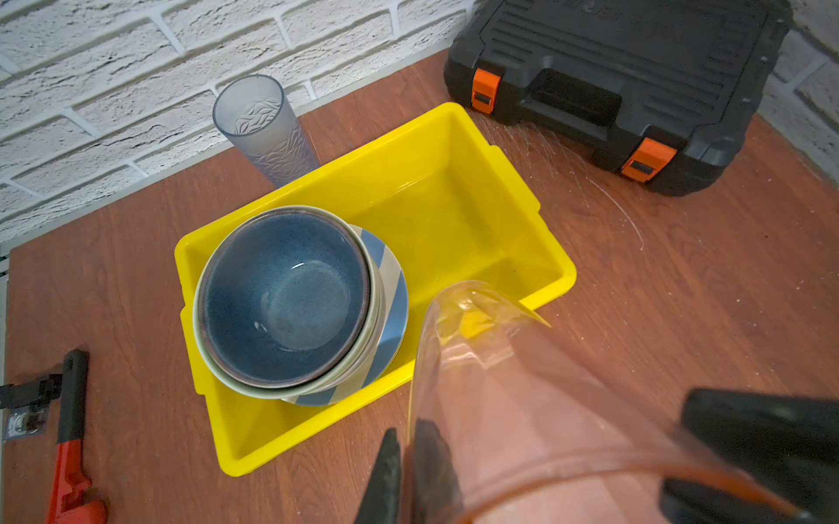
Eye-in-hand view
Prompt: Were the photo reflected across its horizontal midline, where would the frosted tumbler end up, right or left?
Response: Left

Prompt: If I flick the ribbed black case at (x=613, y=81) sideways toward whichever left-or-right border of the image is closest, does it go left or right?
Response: Right

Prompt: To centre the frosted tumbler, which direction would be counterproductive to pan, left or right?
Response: Right

